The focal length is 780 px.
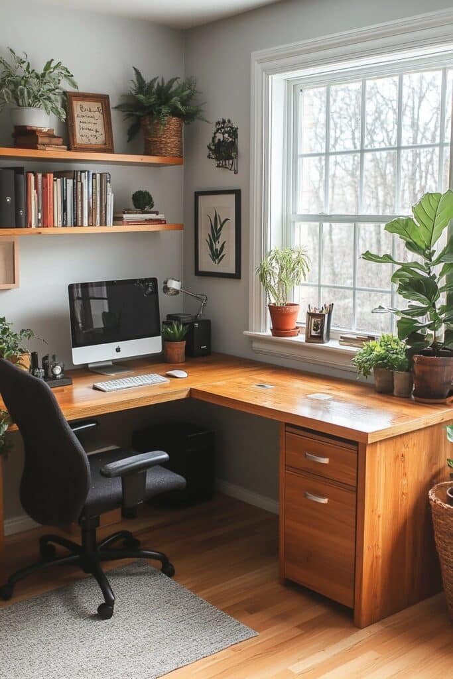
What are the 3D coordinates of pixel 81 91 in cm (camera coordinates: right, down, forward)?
(-71, -122, 385)

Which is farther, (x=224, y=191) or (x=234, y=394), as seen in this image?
(x=224, y=191)

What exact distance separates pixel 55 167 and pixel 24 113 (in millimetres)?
401

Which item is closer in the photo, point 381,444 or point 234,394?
point 381,444

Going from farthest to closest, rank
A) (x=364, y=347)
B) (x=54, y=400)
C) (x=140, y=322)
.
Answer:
(x=140, y=322), (x=364, y=347), (x=54, y=400)

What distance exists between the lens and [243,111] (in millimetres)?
3975

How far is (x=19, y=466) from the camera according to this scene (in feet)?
12.5

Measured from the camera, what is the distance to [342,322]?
12.5 feet

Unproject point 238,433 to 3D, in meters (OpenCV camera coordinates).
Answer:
(0.06, 0.51, 4.23)

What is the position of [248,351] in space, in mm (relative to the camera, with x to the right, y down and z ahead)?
(116, 61, 4141)

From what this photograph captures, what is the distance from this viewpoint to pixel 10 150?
342cm

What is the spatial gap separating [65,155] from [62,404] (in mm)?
1181

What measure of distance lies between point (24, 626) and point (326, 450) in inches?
50.9

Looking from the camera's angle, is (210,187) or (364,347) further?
(210,187)

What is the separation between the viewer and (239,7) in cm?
377

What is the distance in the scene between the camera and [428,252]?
10.1 feet

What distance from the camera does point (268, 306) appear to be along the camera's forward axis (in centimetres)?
391

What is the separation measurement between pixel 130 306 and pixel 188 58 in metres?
1.45

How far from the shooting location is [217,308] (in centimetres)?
431

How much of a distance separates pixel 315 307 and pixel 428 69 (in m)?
1.22

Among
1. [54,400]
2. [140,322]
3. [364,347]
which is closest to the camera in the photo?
[54,400]

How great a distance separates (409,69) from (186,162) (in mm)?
1425

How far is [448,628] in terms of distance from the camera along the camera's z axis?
290 centimetres
